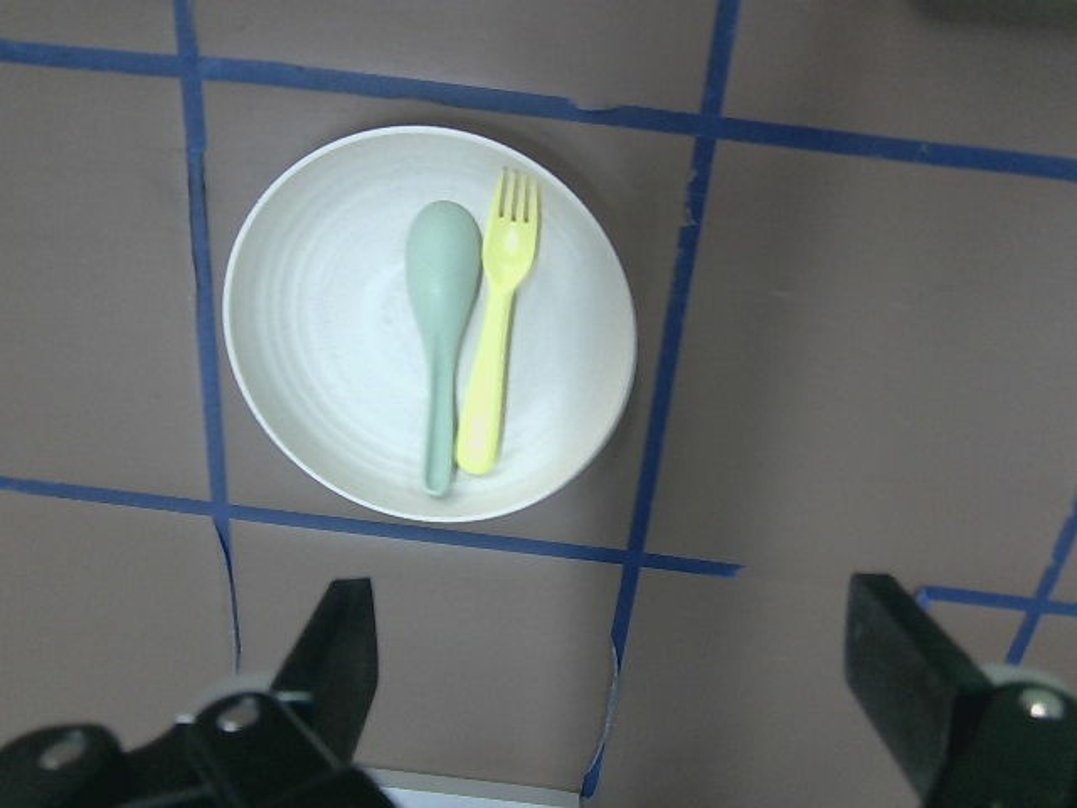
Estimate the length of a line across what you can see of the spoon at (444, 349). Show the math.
True size ≈ 14.9 cm
Opposite edges: (444, 201), (444, 494)
Size in pixels = 494 − 201 = 293 px
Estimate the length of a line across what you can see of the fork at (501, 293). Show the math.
True size ≈ 15.4 cm
Opposite edges: (471, 473), (521, 174)
Size in pixels = √((521 − 471)² + (473 − 174)²) = 303 px
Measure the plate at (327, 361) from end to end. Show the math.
True size ≈ 19.7 cm
Opposite edges: (222, 324), (635, 324)
Size in pixels = 635 − 222 = 413 px
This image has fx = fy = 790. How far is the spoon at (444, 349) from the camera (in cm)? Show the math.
Distance from the camera = focal length × true size / size in pixels = 790 × 14.9 / 293 = 40.2 cm
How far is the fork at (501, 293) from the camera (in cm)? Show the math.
Distance from the camera = focal length × true size / size in pixels = 790 × 15.4 / 303 = 40.2 cm
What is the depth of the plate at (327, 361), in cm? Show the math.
Distance from the camera = focal length × true size / size in pixels = 790 × 19.7 / 413 = 37.7 cm
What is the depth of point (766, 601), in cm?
46.3
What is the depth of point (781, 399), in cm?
41.3
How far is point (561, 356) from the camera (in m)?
0.403
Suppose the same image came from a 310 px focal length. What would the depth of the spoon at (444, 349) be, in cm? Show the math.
Distance from the camera = focal length × true size / size in pixels = 310 × 14.9 / 293 = 15.8 cm
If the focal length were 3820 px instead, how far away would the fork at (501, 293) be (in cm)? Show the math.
Distance from the camera = focal length × true size / size in pixels = 3820 × 15.4 / 303 = 194.2 cm
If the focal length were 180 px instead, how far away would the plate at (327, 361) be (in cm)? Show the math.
Distance from the camera = focal length × true size / size in pixels = 180 × 19.7 / 413 = 8.6 cm
